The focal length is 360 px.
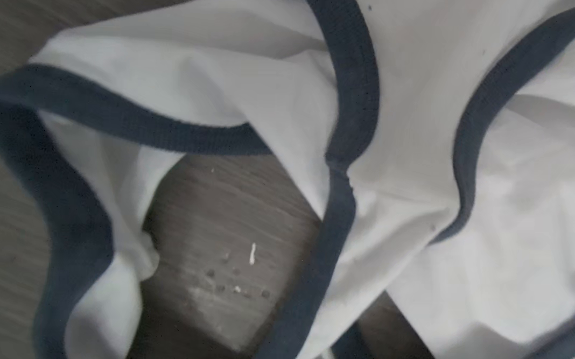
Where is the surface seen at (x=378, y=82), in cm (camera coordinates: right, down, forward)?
(3.6, -3.5, 13.6)

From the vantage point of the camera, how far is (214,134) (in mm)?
150

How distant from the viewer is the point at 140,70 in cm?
15.0

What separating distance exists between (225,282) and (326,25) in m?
0.118

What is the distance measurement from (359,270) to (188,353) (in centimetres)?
9.9

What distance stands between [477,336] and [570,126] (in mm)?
104

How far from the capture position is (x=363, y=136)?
137mm

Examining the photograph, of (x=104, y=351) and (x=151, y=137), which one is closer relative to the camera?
(x=151, y=137)

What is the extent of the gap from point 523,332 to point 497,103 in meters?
0.108

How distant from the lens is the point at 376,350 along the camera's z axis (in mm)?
180

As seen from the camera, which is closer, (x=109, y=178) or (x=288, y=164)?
(x=288, y=164)

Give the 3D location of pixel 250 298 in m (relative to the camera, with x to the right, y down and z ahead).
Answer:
(-0.015, 0.053, 0.183)

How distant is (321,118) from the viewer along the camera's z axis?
5.51 inches

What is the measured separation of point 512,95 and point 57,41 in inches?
6.82

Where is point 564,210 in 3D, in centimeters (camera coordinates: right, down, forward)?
(12.7, 1.4, 14.1)

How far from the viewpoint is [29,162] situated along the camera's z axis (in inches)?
6.41

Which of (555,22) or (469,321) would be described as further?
(469,321)

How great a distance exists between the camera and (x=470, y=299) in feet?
0.513

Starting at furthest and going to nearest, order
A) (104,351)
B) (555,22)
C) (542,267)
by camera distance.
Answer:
(104,351) → (542,267) → (555,22)

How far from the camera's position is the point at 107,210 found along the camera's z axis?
6.56 inches

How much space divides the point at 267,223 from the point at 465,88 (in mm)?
104

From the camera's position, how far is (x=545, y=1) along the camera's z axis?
0.129 metres

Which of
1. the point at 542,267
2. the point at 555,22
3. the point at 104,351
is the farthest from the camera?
the point at 104,351
